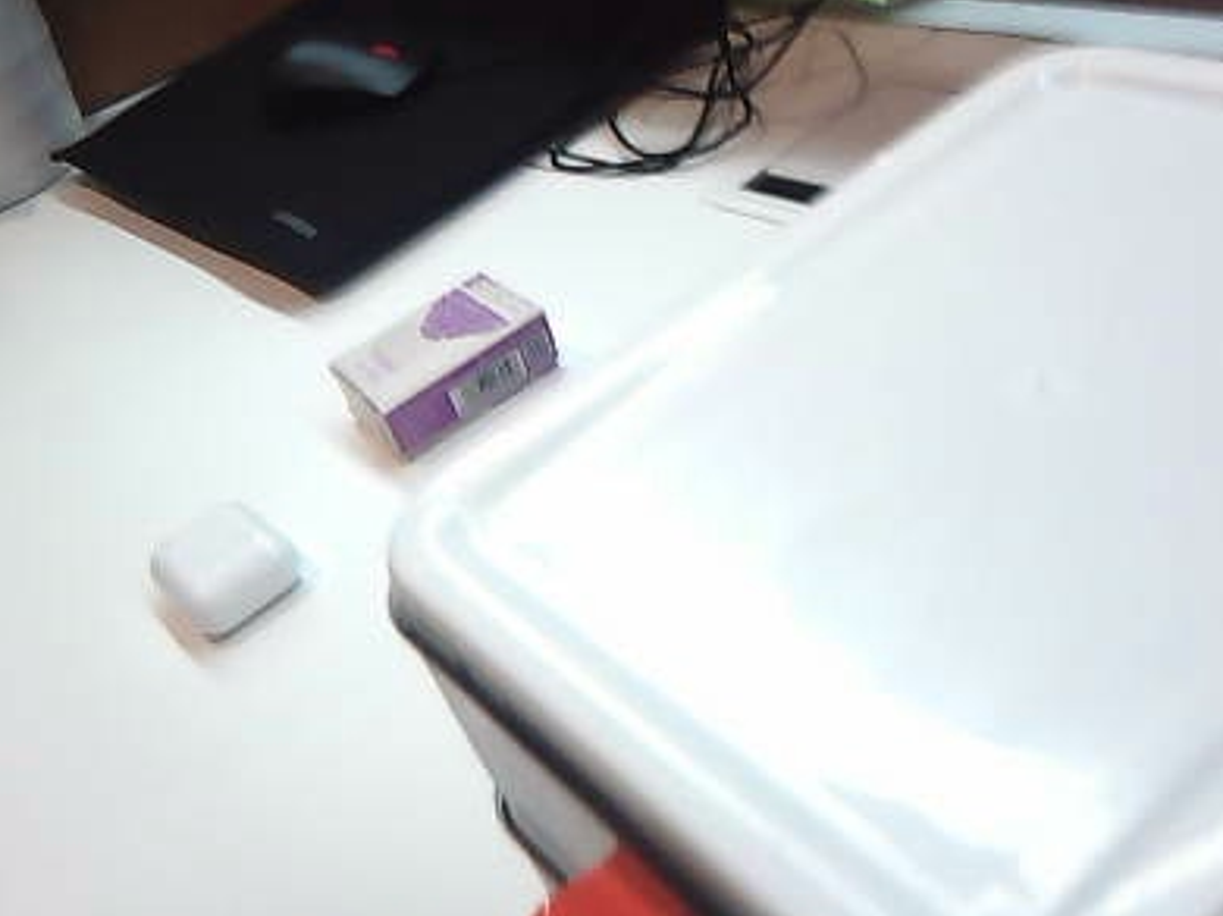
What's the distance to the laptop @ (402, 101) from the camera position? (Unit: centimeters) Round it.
Estimated at 76 centimeters.

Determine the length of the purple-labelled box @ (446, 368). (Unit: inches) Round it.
Best guess, 3 inches.

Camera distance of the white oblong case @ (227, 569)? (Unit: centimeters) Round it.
Its depth is about 48 centimeters.

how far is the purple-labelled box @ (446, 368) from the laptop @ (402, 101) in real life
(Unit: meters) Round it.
They're about 0.28 meters apart.

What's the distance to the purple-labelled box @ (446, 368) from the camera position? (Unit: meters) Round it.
Somewhere near 0.52 meters.

